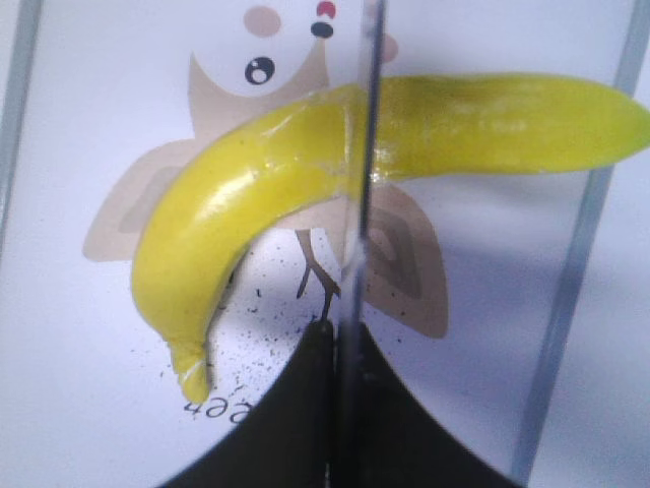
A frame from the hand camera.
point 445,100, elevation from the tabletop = 3 centimetres
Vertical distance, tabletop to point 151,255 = 2 centimetres
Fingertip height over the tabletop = 7 centimetres
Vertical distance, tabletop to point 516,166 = 3 centimetres
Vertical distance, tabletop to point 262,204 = 3 centimetres
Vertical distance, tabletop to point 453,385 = 0 centimetres
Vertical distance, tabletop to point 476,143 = 3 centimetres
